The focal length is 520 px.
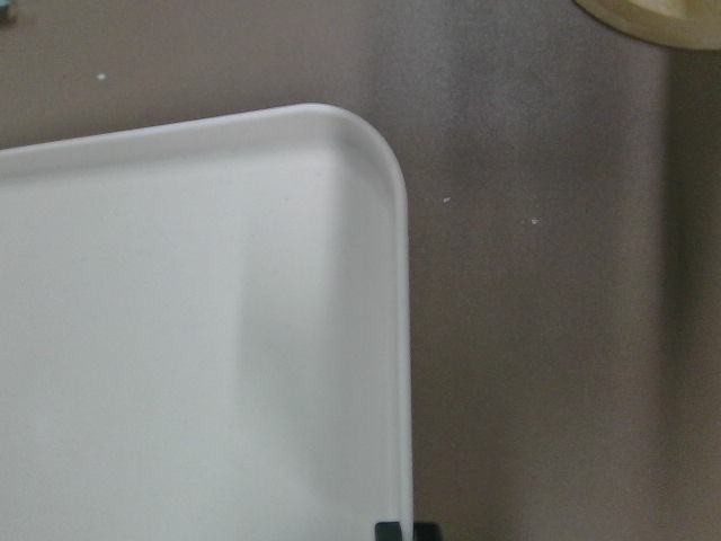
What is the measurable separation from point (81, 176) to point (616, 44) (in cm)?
24.2

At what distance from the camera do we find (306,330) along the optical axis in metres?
0.215

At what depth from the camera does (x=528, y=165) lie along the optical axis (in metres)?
0.213

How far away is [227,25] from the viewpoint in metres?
0.238

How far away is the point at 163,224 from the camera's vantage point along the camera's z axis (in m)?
0.233

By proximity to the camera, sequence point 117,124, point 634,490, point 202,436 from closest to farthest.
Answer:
1. point 634,490
2. point 202,436
3. point 117,124

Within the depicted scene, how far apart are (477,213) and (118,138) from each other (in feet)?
0.521

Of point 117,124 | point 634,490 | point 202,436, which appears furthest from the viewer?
point 117,124

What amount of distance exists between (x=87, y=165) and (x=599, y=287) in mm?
231

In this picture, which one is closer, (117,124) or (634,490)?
(634,490)

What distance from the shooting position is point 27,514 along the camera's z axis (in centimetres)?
23.6

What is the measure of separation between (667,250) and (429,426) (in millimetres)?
117

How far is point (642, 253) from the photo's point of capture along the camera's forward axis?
204 millimetres

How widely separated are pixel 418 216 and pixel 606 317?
0.084m

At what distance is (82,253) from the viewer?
24.0 centimetres

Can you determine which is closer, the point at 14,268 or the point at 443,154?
the point at 443,154

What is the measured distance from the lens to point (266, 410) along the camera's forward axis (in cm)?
21.7

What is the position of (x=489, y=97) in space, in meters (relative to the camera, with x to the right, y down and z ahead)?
(0.053, -0.071, 0.217)

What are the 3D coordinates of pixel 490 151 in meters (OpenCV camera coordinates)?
(0.053, -0.049, 0.216)

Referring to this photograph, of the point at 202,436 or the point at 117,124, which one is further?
the point at 117,124

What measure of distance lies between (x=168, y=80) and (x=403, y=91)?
10.9 centimetres

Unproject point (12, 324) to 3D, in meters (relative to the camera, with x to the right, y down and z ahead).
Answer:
(-0.165, 0.026, 0.246)

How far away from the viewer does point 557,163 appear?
0.694 ft
